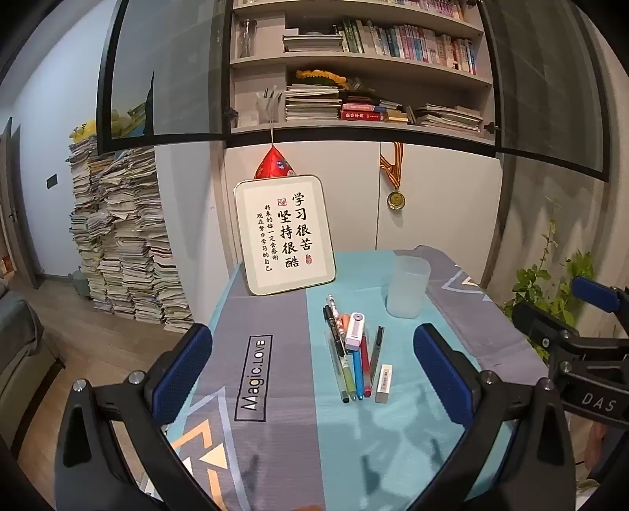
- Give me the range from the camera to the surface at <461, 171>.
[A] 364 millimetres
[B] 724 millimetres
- B
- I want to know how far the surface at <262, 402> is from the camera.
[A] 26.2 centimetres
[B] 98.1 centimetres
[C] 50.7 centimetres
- A
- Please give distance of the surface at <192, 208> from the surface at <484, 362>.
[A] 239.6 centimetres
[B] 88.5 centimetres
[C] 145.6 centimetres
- B
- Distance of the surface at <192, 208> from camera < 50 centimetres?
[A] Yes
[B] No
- B
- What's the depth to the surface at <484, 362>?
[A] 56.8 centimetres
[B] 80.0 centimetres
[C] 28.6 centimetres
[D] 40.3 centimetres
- C
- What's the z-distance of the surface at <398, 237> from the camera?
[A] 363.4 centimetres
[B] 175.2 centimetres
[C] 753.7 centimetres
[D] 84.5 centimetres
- D
